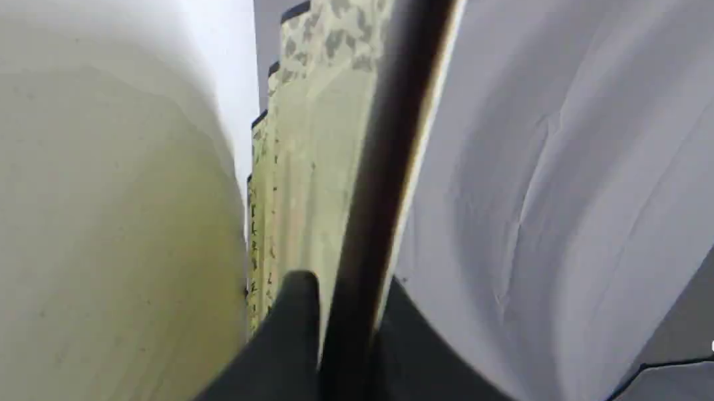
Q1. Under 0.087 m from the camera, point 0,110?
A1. no

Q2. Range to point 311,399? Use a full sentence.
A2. The camera sees point 311,399 at a depth of 0.074 m.

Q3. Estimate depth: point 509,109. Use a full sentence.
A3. Point 509,109 is at a depth of 1.278 m.

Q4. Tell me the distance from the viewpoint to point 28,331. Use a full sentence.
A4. Point 28,331 lies at roughly 0.180 m from the camera.

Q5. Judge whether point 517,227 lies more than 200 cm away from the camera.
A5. no

